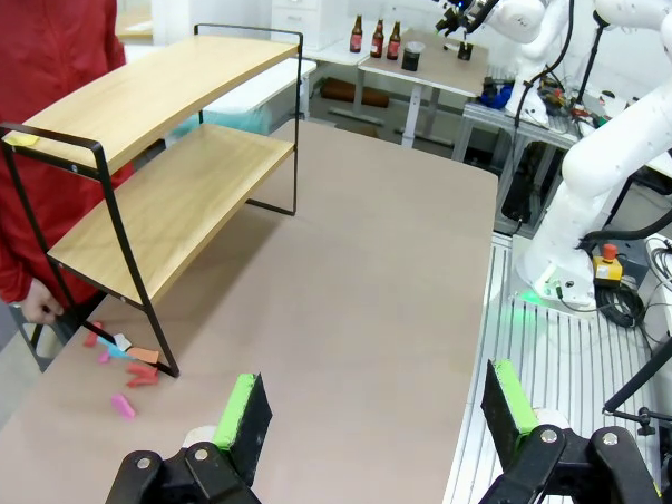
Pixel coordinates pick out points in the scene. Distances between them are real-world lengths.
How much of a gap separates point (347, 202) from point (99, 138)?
0.578 m

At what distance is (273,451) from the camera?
1.527 ft

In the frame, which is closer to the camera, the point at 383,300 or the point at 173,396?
the point at 173,396

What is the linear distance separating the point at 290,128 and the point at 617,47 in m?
3.229

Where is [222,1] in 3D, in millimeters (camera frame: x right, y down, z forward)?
(-621, -1345, 1834)

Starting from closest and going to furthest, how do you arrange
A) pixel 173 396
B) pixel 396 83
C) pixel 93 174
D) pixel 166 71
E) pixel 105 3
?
pixel 93 174, pixel 166 71, pixel 173 396, pixel 105 3, pixel 396 83

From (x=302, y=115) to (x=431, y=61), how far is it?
0.786 metres

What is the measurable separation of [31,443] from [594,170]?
1.053 metres

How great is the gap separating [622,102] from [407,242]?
2532mm

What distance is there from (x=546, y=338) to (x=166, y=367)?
757mm

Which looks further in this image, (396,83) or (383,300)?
(396,83)

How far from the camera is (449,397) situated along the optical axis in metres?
0.538

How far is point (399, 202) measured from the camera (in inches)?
34.06

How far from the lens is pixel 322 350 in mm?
584

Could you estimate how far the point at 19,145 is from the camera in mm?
320

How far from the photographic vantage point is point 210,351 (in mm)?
564

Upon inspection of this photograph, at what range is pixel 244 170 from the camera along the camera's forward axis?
619 mm

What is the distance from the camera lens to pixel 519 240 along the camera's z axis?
3.344 ft

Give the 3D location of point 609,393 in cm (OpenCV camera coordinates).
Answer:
(58.5, 30.3, 69.3)

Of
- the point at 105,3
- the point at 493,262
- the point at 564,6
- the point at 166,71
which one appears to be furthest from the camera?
the point at 564,6

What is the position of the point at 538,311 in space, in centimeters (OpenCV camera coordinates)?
(47.0, 13.8, 85.3)

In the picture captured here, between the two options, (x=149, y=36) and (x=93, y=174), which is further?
(x=149, y=36)

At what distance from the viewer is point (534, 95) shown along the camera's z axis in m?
1.755
